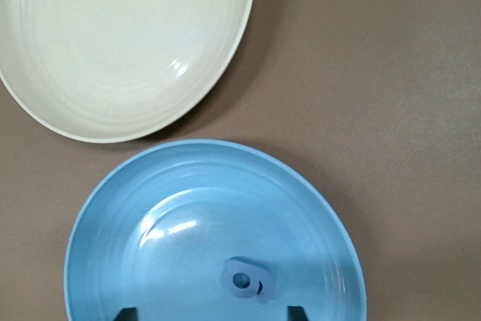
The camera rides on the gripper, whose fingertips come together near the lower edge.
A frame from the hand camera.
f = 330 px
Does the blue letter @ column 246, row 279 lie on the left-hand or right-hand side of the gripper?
Right
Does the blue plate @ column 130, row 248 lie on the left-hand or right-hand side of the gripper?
Left
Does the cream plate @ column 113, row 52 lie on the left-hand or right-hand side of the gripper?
Left
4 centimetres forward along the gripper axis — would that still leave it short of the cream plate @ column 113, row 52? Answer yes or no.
Yes
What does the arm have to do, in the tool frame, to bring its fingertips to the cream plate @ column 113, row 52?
Left by 2.9 inches, up by 6.1 inches, forward by 3.5 inches
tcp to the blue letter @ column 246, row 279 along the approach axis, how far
1.9 inches
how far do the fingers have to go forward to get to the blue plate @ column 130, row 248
3.0 inches
